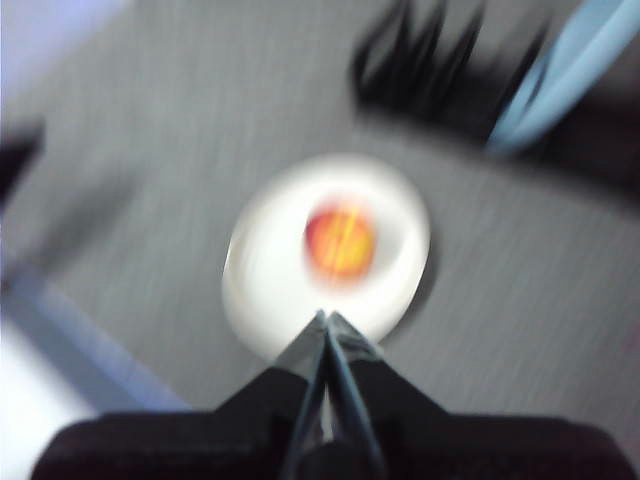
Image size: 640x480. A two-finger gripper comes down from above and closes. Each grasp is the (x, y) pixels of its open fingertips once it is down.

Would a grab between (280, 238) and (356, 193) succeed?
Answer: No

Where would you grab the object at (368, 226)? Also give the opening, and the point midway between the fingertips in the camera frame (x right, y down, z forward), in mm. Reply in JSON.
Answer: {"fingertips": [[296, 261], [385, 234]], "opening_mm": 89, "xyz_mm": [12, 9, 429]}

